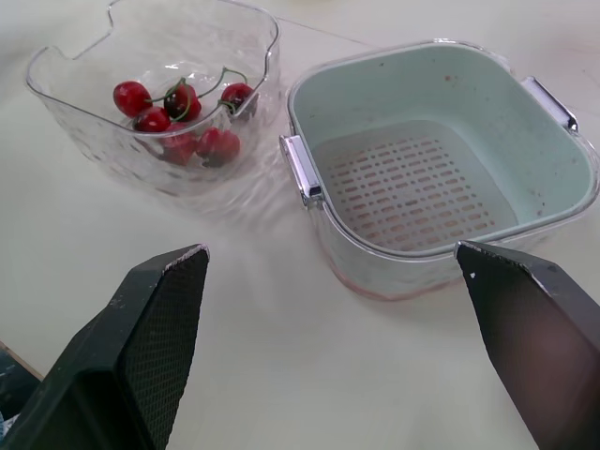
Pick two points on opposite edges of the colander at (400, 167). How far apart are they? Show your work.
Physical size ≈ 16.6 cm
Edges: (307, 207), (558, 102)
Size in the image = √((558 − 307)² + (207 − 102)²) = 272 px
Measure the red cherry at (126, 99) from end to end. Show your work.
Physical size ≈ 2.6 cm
Edges: (116, 106), (144, 89)
Size in the image = √((144 − 116)² + (106 − 89)²) = 33 px
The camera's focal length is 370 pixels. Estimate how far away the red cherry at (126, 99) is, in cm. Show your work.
Distance from the camera = focal length × physical size / size in the image = 370 × 2.6 / 33 = 29.2 cm
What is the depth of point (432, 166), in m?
0.282
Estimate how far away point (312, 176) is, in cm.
20.1
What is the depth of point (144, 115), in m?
0.289
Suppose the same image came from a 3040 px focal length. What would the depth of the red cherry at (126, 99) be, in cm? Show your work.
Distance from the camera = focal length × physical size / size in the image = 3040 × 2.6 / 33 = 239.5 cm
